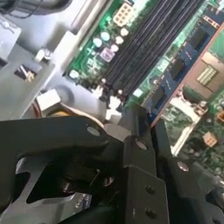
Measure the surface at (x=87, y=216) to the surface at (x=55, y=58), straight line.
A. 27.3 centimetres
B. 44.9 centimetres

A

Say the depth of the surface at (x=55, y=58).
A. 96.7 centimetres
B. 33.6 centimetres
C. 57.0 centimetres

B

Is the surface at (x=43, y=98) less than 80 centimetres away from where the picture was taken?
A. Yes
B. No

A

